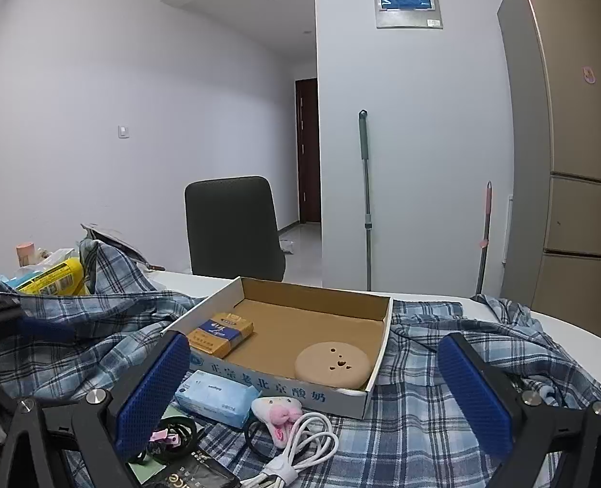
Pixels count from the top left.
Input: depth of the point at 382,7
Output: about 108.8 cm
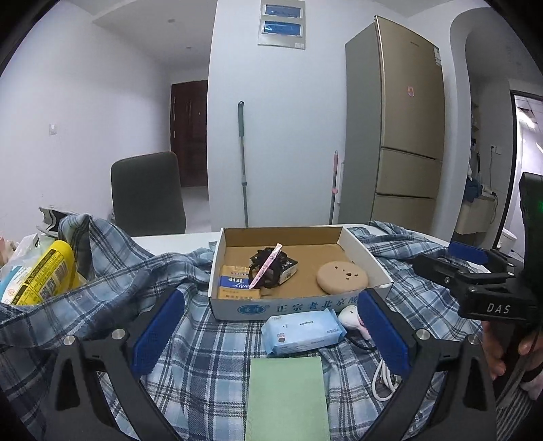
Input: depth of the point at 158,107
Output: about 273.5 cm
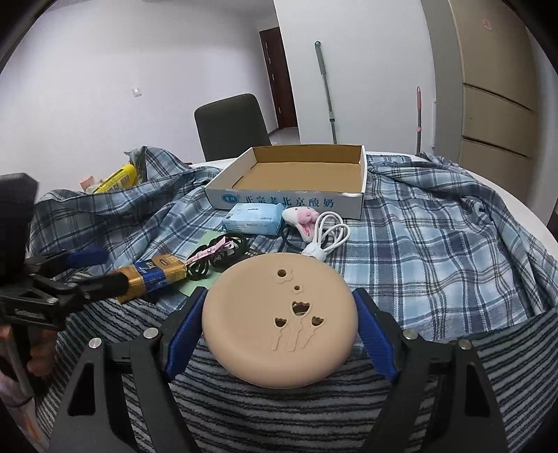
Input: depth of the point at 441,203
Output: about 25.5 cm
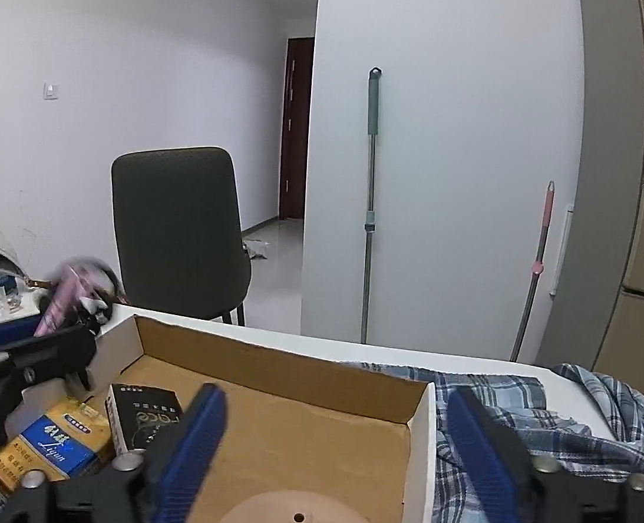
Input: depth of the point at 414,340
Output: about 134.1 cm
